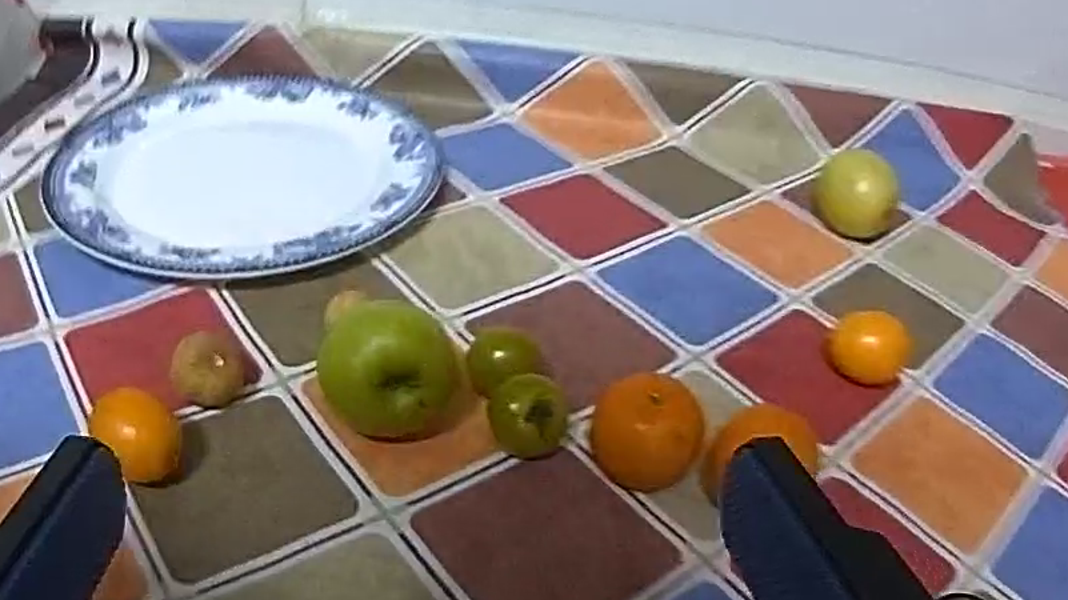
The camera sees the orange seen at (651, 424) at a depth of 26 centimeters.
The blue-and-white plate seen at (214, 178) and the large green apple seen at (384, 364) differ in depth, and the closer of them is the large green apple.
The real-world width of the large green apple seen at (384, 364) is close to 5 centimeters.
